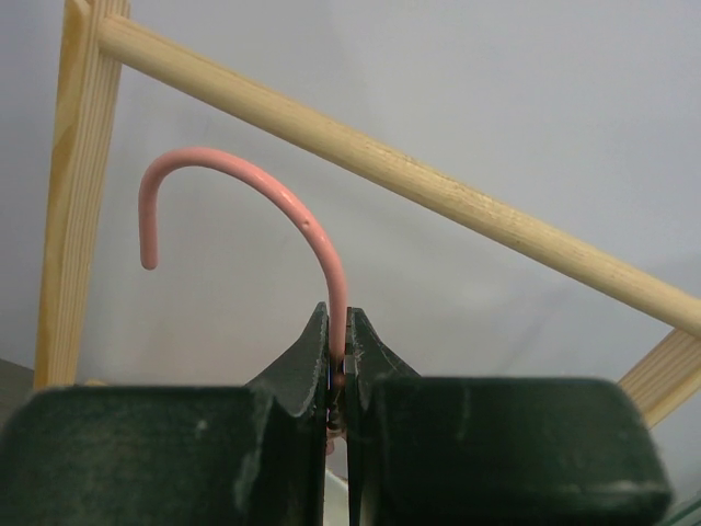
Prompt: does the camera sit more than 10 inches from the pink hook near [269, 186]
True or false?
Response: False

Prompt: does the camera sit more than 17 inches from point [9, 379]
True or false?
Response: True

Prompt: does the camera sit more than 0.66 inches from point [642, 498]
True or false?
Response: True

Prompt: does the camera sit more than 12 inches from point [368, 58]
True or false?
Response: True

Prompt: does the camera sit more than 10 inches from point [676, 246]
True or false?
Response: True

